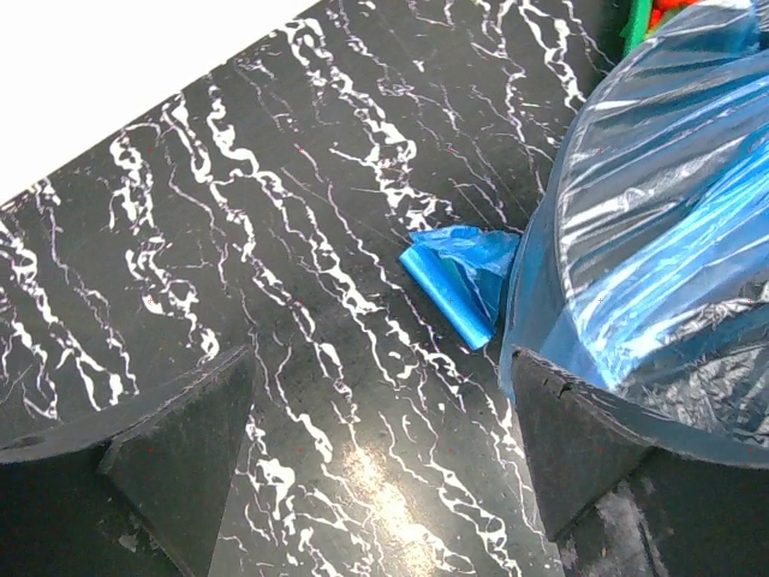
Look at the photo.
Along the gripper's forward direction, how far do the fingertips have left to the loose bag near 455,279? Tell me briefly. The loose bag near 455,279: 22.5 centimeters.
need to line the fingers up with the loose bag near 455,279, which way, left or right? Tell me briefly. Right, no doubt.
